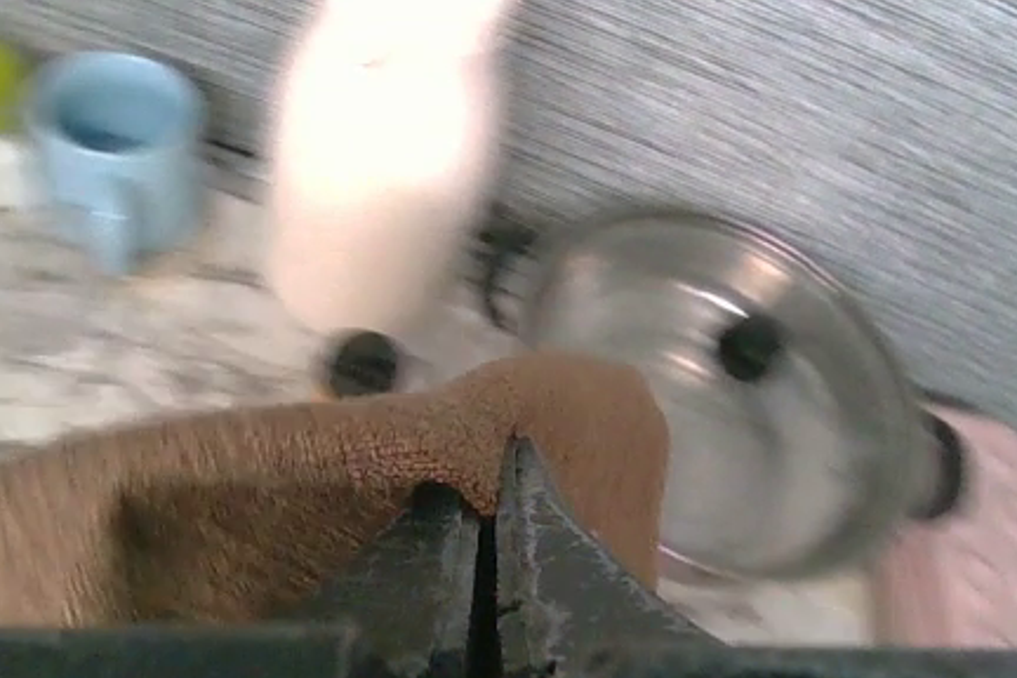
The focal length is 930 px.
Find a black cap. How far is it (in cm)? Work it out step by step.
Position in the image: (366, 359)
Endpoints: (328, 366), (399, 366)
Span in the image = 399 − 328 = 71 px
Real span ≈ 3.6 cm
Depth = focal length × real span / span in the image = 930 × 3.6 / 71 = 47.2 cm
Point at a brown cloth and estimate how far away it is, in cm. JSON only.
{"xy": [220, 516], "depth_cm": 12.6}
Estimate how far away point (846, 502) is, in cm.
58.2
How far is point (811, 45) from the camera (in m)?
0.55
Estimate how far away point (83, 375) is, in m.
0.54
